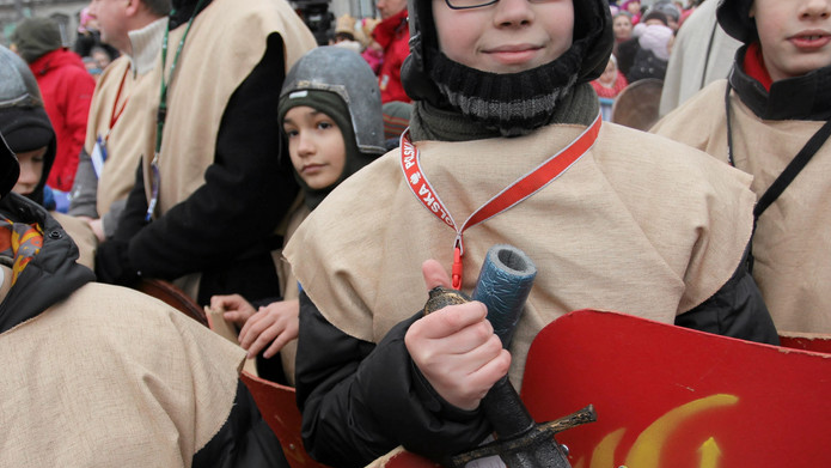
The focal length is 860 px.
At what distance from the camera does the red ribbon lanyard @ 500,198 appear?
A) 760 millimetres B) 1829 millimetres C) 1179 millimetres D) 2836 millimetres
A
